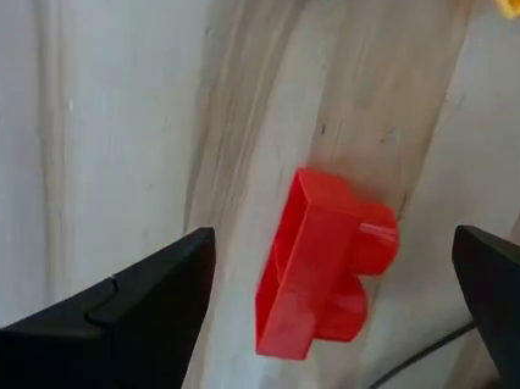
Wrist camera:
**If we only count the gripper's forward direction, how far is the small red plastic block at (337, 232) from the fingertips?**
Roughly 15 mm

